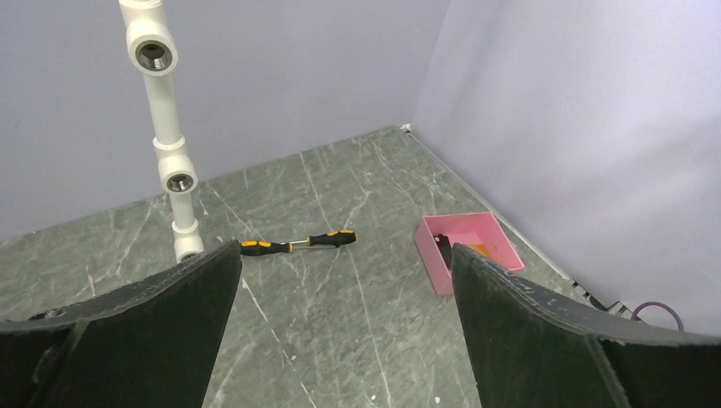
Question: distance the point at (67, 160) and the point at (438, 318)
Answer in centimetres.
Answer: Approx. 72.3 cm

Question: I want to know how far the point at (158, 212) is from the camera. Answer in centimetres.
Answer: Approx. 74.7 cm

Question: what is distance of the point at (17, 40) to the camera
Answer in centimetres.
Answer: Approx. 49.5 cm

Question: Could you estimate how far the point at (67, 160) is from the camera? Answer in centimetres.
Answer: Approx. 63.3 cm

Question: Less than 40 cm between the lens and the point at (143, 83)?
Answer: No

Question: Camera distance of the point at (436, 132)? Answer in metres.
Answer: Approx. 1.065 m

